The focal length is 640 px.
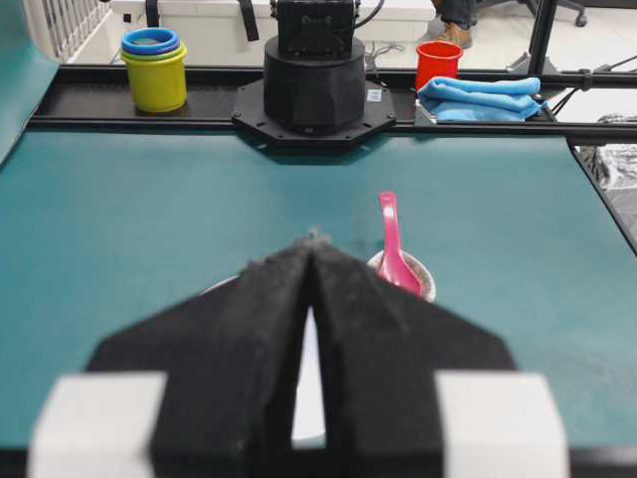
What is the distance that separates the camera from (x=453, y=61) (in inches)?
36.30

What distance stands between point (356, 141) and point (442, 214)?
0.539ft

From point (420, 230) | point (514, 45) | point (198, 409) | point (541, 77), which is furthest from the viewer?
point (514, 45)

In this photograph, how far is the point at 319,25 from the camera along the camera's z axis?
2.431 feet

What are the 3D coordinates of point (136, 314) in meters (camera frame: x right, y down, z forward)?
(-0.158, 0.066, 0.553)

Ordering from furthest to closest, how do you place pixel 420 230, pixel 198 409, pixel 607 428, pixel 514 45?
pixel 514 45 → pixel 420 230 → pixel 607 428 → pixel 198 409

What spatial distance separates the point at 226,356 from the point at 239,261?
55.3 cm

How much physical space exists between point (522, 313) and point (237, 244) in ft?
0.908

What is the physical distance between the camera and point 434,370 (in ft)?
0.218

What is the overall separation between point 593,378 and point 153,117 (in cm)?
61.7

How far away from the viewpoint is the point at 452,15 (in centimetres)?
308.4

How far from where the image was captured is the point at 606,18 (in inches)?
144.69

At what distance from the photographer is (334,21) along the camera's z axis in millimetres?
738

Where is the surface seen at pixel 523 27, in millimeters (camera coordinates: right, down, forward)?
(1128, -1161, 3520)

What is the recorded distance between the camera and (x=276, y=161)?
0.779 m

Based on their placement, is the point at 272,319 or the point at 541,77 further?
the point at 541,77

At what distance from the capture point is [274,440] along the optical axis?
0.077 metres

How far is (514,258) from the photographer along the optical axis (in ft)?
2.087

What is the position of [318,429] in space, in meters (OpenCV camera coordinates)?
(0.000, 0.130, 0.439)

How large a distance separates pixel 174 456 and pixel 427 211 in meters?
0.657

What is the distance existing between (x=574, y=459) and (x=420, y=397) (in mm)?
15

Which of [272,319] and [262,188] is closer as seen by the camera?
[272,319]

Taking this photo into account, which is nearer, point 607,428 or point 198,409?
point 198,409
